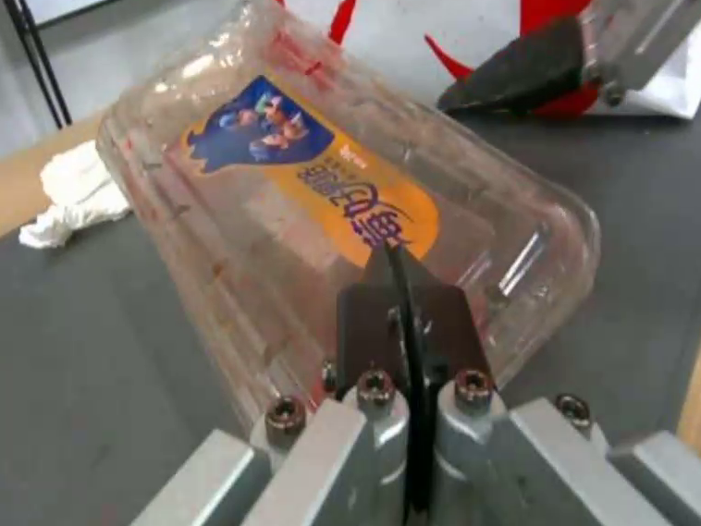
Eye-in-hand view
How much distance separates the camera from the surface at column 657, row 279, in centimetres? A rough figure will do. 15 cm.
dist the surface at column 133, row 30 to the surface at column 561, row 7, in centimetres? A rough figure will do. 294 cm.
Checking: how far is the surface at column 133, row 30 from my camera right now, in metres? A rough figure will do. 2.65 m.
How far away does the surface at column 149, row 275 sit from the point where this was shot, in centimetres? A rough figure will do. 23 cm.
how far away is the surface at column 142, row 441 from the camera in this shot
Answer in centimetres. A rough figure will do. 15 cm.
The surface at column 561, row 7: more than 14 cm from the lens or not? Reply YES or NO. YES.
